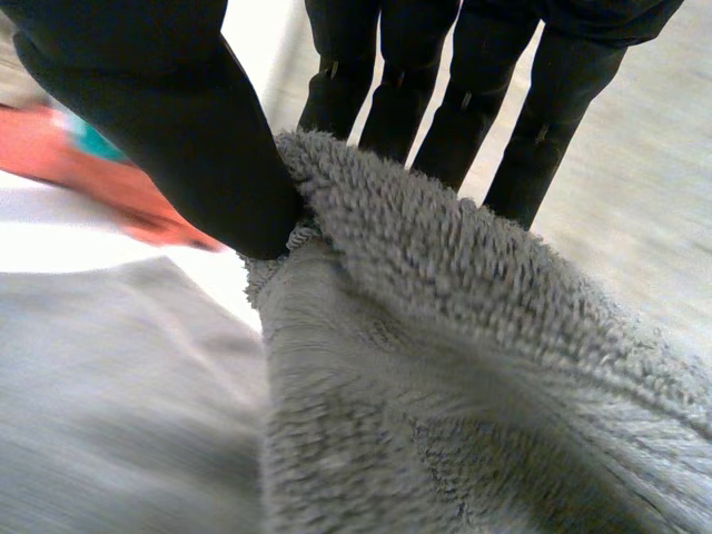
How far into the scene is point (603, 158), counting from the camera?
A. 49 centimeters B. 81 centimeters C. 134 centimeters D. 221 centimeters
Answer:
A.
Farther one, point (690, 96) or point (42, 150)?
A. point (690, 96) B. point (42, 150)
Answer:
A.
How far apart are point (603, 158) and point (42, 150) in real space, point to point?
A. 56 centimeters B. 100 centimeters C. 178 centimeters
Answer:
A.
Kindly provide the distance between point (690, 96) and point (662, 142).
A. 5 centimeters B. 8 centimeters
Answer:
A.
